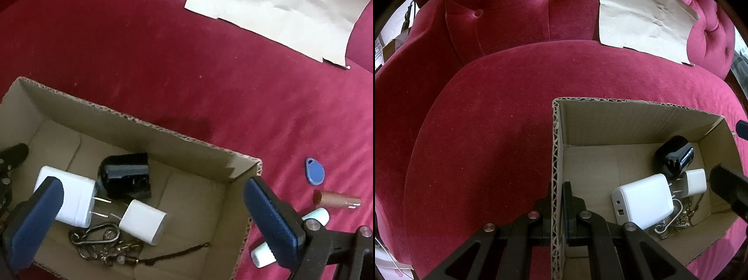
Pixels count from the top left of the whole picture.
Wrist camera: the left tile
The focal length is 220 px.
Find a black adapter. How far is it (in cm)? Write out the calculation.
Position in the image: (127, 177)
Opposite edges: (122, 154), (125, 198)
Apparent size = √((125 - 122)² + (198 - 154)²) = 44 px
Actual size ≈ 3.5 cm
Depth = focal length × actual size / apparent size = 220 × 3.5 / 44 = 17.5 cm
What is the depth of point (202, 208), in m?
0.180
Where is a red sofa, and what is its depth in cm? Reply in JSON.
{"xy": [159, 67], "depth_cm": 26.1}
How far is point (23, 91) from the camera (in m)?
0.178
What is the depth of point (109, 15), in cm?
31.6
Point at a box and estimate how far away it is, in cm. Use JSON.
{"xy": [234, 252], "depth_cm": 11.1}
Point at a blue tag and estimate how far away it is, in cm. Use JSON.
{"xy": [315, 171], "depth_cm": 19.1}
